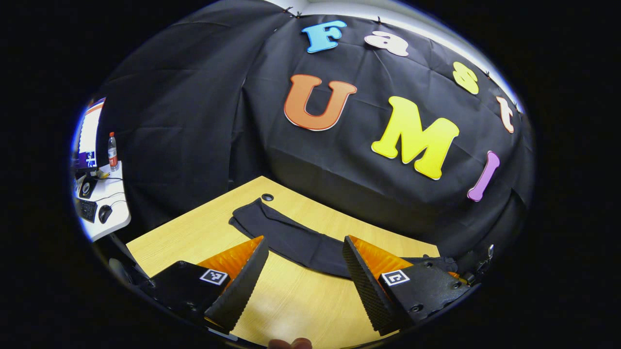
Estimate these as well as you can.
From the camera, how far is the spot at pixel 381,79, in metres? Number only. 0.495
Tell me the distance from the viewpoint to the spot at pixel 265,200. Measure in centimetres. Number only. 64.2
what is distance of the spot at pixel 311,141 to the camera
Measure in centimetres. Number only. 69.0
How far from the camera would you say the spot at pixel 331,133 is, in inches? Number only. 25.6
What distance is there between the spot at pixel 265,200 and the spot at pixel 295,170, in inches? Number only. 9.0
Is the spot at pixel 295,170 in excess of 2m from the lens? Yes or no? no
